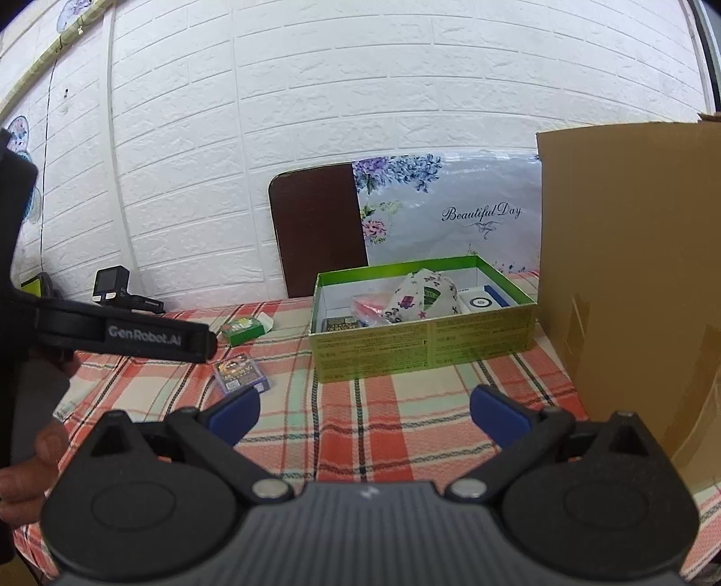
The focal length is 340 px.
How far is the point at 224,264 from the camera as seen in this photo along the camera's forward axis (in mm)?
651

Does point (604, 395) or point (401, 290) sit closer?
point (604, 395)

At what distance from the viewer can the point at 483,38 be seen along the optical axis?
0.48 m

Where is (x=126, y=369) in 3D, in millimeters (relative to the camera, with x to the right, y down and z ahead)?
(-406, 98, 451)

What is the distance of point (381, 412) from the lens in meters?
0.33

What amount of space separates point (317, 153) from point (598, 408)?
1.957 feet

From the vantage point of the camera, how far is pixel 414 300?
40.6 centimetres

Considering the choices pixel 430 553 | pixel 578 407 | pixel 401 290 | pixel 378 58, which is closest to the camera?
pixel 430 553

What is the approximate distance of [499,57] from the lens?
0.50 m

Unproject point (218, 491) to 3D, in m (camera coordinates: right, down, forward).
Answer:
(-0.028, 0.033, 0.051)

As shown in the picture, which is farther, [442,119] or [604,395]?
[442,119]

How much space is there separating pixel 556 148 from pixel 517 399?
11.34 inches

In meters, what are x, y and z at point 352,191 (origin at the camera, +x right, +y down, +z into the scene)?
(-0.028, -0.221, 0.591)

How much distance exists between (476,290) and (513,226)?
232 mm

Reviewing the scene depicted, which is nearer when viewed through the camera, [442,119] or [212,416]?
[212,416]

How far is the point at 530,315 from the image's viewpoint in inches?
15.02

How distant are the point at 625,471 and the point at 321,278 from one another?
51.6 centimetres

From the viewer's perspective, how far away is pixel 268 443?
0.994 ft

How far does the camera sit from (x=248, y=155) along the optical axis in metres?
0.57

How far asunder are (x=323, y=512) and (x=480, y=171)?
65.7 centimetres

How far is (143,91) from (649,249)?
85.7cm

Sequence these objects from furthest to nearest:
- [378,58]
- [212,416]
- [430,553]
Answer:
[378,58] > [212,416] > [430,553]

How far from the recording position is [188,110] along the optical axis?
20.18 inches
